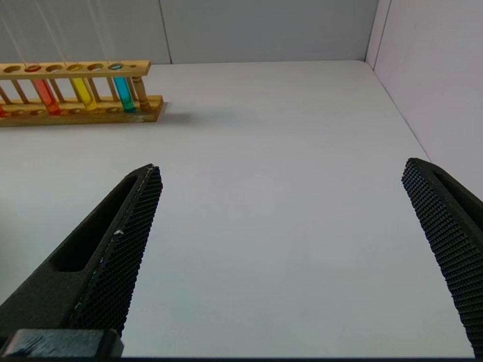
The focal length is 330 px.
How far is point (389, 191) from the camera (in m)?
0.407
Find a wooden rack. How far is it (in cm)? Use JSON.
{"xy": [43, 117], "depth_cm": 51.1}
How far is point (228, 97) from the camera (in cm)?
60.8
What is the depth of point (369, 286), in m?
0.297
